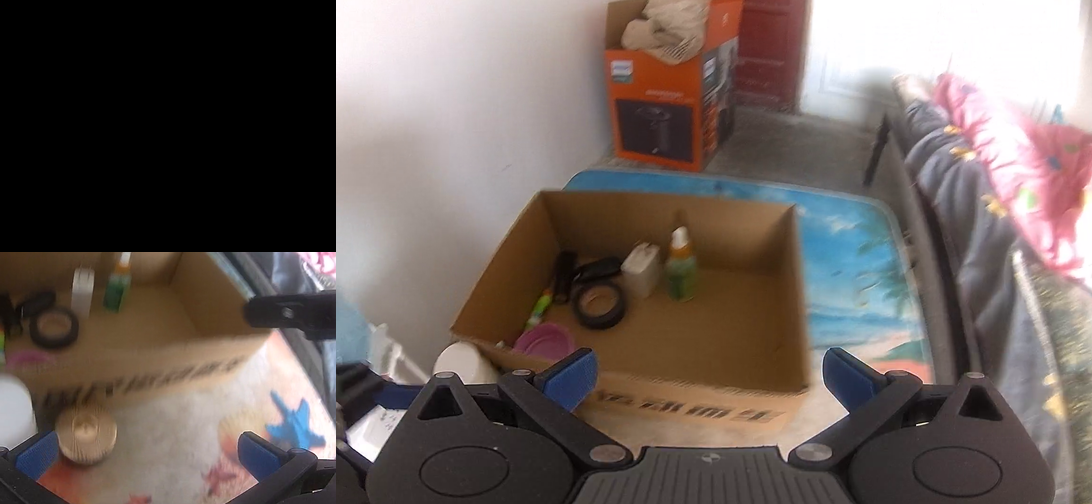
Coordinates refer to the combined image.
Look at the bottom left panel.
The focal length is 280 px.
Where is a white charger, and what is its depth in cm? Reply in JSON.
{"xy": [83, 291], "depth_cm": 33.8}
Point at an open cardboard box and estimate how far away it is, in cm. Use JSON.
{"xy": [226, 349], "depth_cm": 27.2}
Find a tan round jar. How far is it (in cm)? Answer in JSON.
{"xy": [86, 433], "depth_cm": 23.5}
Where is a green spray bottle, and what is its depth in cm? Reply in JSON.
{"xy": [117, 286], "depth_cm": 35.4}
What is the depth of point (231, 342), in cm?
26.3
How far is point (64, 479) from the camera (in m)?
0.24
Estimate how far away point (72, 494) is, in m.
0.24
